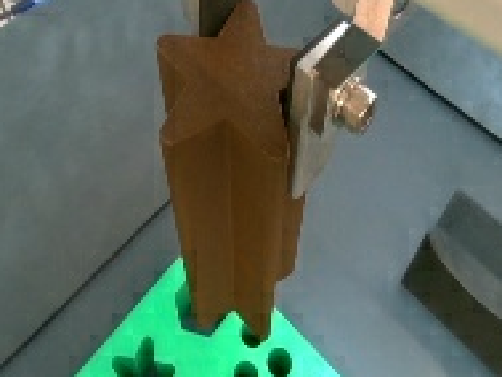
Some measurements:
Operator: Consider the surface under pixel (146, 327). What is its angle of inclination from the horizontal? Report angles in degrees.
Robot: About 1°
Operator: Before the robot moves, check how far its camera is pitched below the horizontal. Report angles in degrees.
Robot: About 51°
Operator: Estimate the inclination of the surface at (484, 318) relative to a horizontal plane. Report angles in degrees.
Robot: About 89°
